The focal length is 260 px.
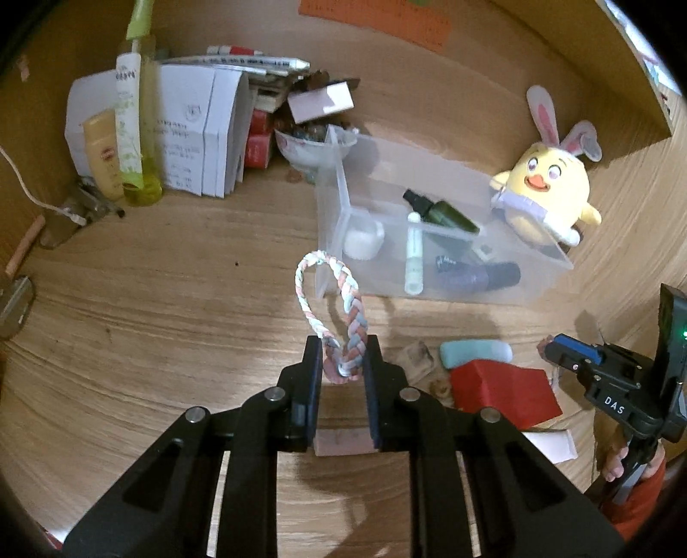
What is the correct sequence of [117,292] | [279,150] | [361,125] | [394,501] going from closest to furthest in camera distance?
[394,501] → [117,292] → [279,150] → [361,125]

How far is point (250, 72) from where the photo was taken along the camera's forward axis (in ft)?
0.559

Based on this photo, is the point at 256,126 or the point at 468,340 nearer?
the point at 468,340

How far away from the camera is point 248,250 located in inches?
8.18

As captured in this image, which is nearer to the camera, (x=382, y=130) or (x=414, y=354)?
(x=414, y=354)

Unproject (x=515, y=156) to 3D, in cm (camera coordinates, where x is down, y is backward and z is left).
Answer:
(-23.0, -38.3, -32.6)

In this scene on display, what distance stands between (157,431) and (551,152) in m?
0.552

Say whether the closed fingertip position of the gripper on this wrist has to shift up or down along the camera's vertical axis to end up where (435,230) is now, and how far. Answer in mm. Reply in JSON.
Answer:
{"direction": "up", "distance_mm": 64}

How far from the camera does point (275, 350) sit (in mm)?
158

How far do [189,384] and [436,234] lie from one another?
0.177 m

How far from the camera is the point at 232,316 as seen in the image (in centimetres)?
16.5

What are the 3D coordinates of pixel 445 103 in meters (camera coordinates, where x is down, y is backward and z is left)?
(-0.269, -0.322, -0.158)

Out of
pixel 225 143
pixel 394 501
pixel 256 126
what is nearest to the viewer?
pixel 394 501

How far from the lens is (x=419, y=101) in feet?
1.056

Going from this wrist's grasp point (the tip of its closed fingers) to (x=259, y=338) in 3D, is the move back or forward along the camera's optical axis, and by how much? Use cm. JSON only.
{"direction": "forward", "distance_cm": 3.0}

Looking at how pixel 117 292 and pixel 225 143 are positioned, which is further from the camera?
pixel 225 143

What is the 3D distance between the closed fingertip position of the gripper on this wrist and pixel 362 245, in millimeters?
63

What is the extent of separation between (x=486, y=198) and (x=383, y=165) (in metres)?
0.163

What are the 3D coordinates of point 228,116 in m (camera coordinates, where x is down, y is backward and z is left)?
(-0.138, -0.179, 0.098)

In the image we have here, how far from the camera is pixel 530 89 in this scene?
273 millimetres

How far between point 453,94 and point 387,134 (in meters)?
0.131

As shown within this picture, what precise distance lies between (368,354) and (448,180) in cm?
27.4

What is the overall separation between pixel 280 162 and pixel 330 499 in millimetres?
362

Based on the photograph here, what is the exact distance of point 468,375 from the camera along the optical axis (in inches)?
5.94

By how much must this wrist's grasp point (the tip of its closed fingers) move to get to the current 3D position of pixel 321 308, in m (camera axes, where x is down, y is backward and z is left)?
(-0.012, -0.058, 0.015)

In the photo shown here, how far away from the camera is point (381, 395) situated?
0.078 metres

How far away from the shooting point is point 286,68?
0.191m
